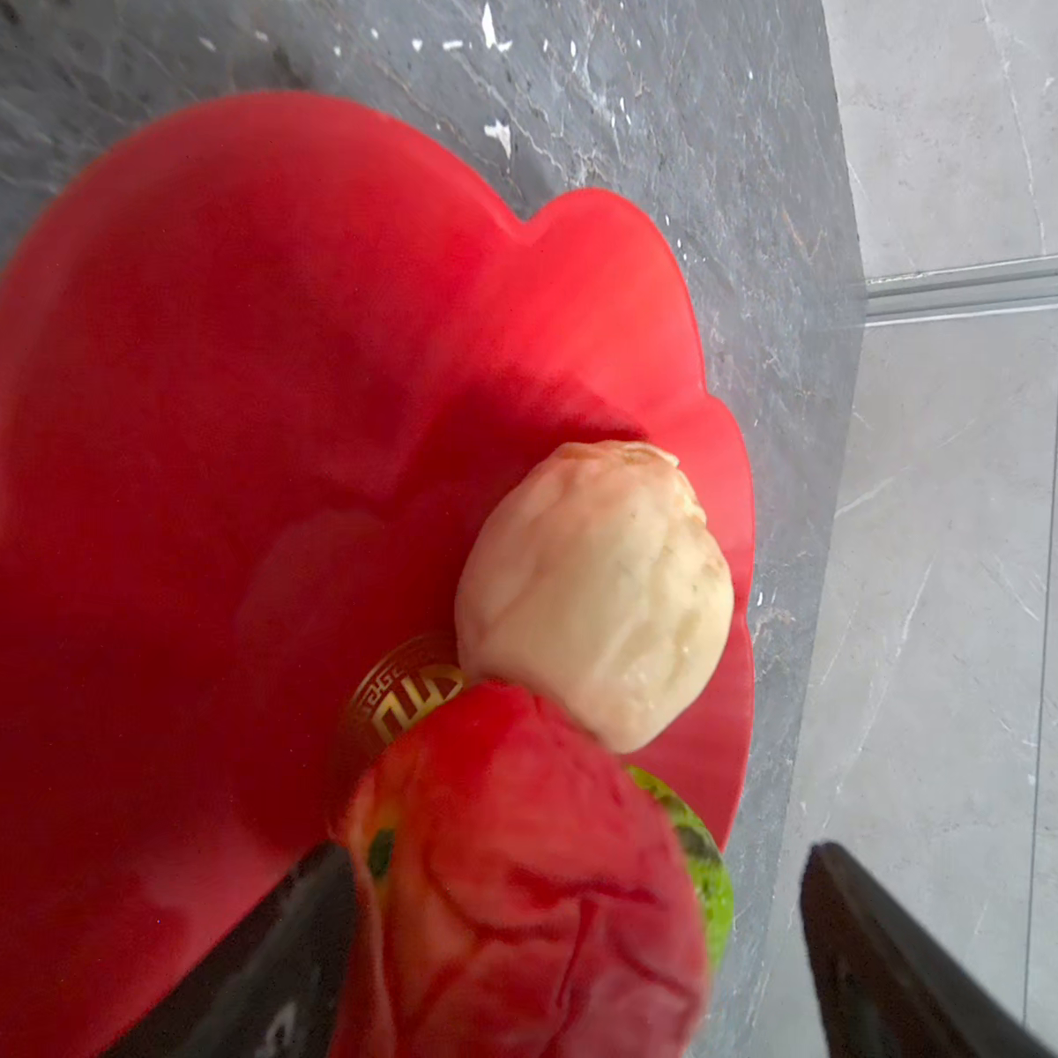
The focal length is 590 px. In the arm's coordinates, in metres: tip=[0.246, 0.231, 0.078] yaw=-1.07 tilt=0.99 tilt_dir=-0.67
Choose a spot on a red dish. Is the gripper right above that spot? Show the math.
Red dish: at (186, 368)
Where the gripper would land: (320, 741)
Error right in the image ≈ -0.037 m
Error up in the image ≈ 0.073 m
Image right, in the arm's axes = (cos(yaw), sin(yaw)) = (cos(-1.07), sin(-1.07)) = (0.480, -0.877)
Image up, in the arm's axes = (-sin(yaw), cos(yaw)) = (0.877, 0.480)
Move = error right × image right + error up × image up = -0.037 × (0.480, -0.877) + 0.073 × (0.877, 0.480) = (0.046, 0.067) m
Target = tip + move = (0.246, 0.231) + (0.046, 0.067) = (0.292, 0.298) m
Distance to move = √(0.046² + 0.067²) = 0.081 m
Lined up (within 0.02 m)? 0.081 ≥ 0.02, so no
